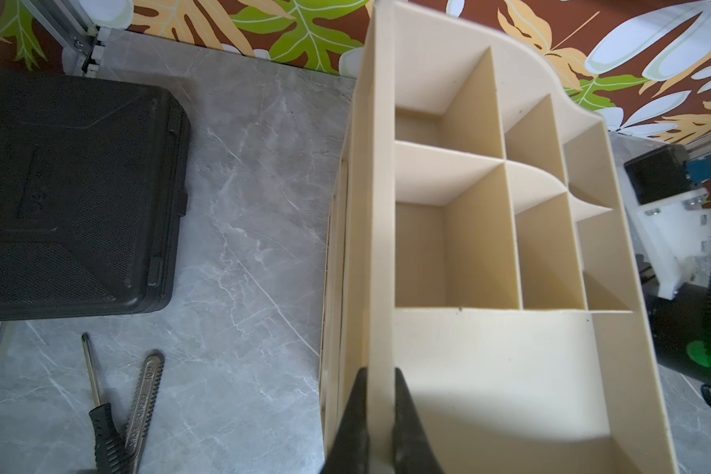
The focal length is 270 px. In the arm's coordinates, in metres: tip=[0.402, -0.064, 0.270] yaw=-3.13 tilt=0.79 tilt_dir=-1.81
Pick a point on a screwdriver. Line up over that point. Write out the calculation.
Screwdriver: pixel (106, 459)
Where the gripper would land: (327, 339)
Error right in the picture ~ -0.198 m
Error up in the picture ~ -0.093 m
Picture right, in the arm's axes = (cos(yaw), sin(yaw)) = (cos(-3.13), sin(-3.13)) = (-1.000, -0.012)
Picture up, in the arm's axes = (-sin(yaw), cos(yaw)) = (0.012, -1.000)
Move = error right * picture right + error up * picture up = -0.198 * (-1.000, -0.012) + (-0.093) * (0.012, -1.000) = (0.197, 0.095) m
New position = tip + move = (0.402, -0.064) + (0.197, 0.095) = (0.599, 0.031) m
Length of the move = sqrt(0.197**2 + 0.095**2) = 0.219 m
Lined up to begin with (within 0.02 m)? 0.219 >= 0.02, so no
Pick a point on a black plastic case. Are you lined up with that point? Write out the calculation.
Black plastic case: pixel (96, 139)
Where the gripper would land: (327, 339)
Error right in the picture ~ -0.244 m
Error up in the picture ~ 0.187 m
Picture right, in the arm's axes = (cos(yaw), sin(yaw)) = (cos(-3.13), sin(-3.13)) = (-1.000, -0.012)
Picture up, in the arm's axes = (-sin(yaw), cos(yaw)) = (0.012, -1.000)
Move = error right * picture right + error up * picture up = -0.244 * (-1.000, -0.012) + 0.187 * (0.012, -1.000) = (0.246, -0.184) m
New position = tip + move = (0.402, -0.064) + (0.246, -0.184) = (0.648, -0.248) m
Length of the move = sqrt(0.246**2 + (-0.184)**2) = 0.307 m
Lined up (within 0.02 m)? 0.307 >= 0.02, so no
